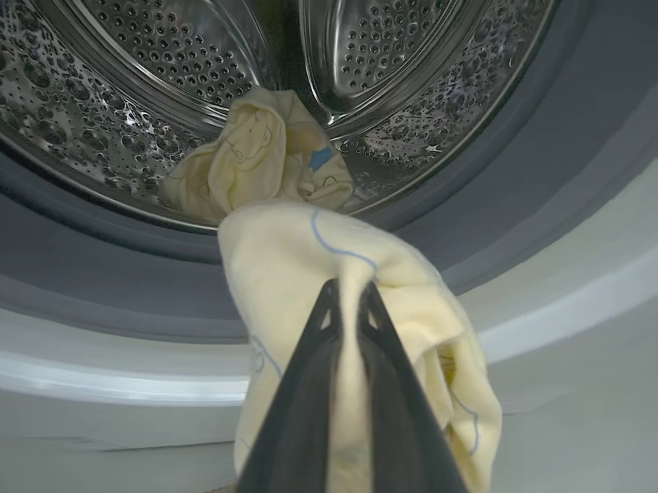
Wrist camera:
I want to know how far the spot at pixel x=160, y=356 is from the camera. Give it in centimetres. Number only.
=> 23.5
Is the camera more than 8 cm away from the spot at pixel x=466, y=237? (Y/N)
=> Y
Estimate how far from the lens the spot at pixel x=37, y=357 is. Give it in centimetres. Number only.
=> 22.2
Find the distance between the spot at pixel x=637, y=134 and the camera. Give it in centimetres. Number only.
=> 10.2
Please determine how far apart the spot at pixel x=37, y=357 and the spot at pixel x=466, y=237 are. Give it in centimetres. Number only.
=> 27.8
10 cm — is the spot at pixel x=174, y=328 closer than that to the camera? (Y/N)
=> N
